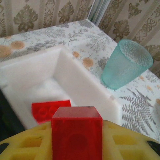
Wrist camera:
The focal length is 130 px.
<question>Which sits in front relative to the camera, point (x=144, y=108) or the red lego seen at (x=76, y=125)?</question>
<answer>The red lego seen at (x=76, y=125)</answer>
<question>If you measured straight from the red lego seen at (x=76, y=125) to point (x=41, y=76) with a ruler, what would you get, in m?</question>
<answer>Roughly 0.177 m</answer>
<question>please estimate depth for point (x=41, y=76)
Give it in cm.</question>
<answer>Roughly 23.5 cm</answer>
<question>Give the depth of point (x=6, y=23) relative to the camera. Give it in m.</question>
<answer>Roughly 0.294 m</answer>
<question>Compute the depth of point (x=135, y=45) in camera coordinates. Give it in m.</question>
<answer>Roughly 0.276 m</answer>
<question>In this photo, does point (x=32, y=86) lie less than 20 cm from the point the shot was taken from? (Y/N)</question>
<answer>N</answer>
